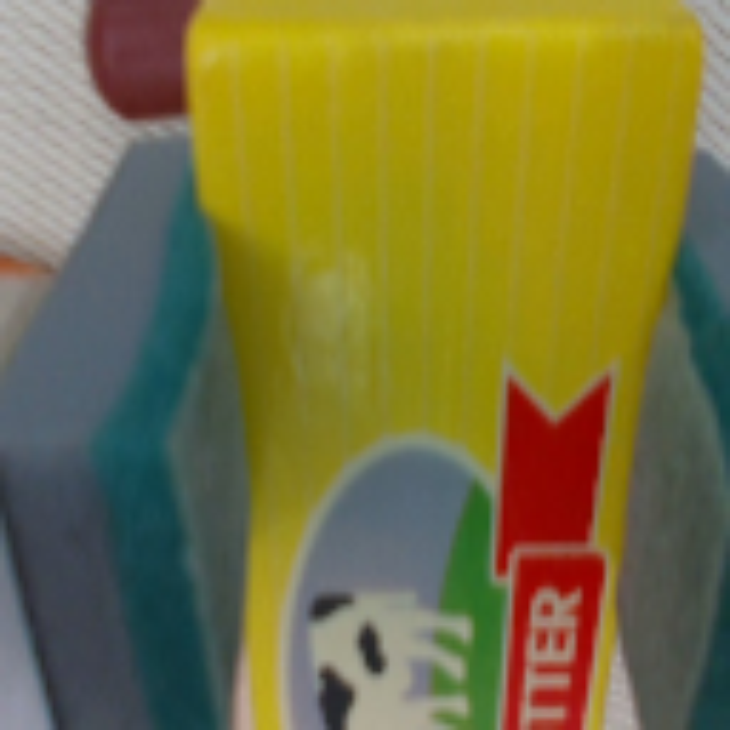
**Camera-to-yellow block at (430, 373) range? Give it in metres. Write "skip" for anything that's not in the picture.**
Approximately 0.075 meters.

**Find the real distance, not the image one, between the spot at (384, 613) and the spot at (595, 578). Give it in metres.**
Approximately 0.025 meters.

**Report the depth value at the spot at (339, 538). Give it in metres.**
Approximately 0.082 meters.

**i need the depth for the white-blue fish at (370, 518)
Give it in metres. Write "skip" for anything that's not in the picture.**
skip

